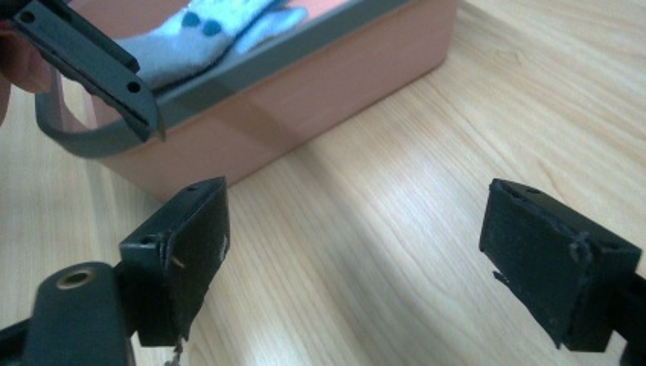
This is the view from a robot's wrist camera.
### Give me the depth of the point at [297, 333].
17.3 centimeters

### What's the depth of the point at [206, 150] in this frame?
19.0 centimeters

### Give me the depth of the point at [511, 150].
20.6 centimeters

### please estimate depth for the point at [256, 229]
20.9 centimeters

